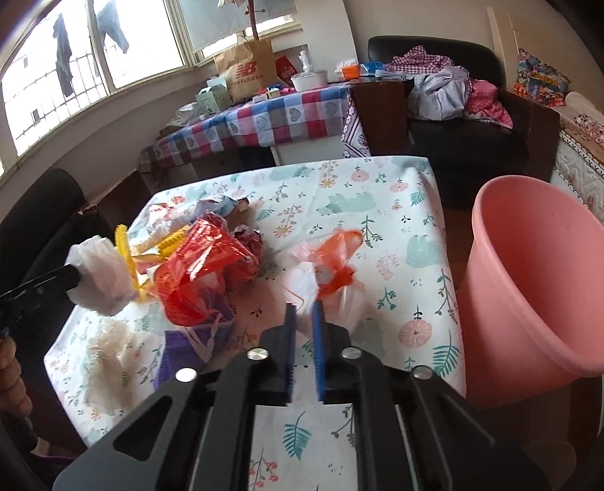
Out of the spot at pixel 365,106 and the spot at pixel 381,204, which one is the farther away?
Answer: the spot at pixel 365,106
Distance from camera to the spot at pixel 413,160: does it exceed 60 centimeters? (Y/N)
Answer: N
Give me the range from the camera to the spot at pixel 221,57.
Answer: 96.6 centimeters
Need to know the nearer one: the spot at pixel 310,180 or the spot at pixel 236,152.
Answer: the spot at pixel 310,180
